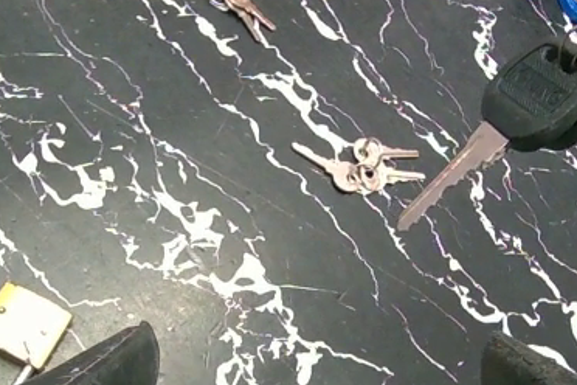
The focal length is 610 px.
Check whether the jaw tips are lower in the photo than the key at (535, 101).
yes
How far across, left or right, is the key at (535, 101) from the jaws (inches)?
2.1 inches right
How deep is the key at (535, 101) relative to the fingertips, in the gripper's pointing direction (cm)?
approx. 4.6 centimetres
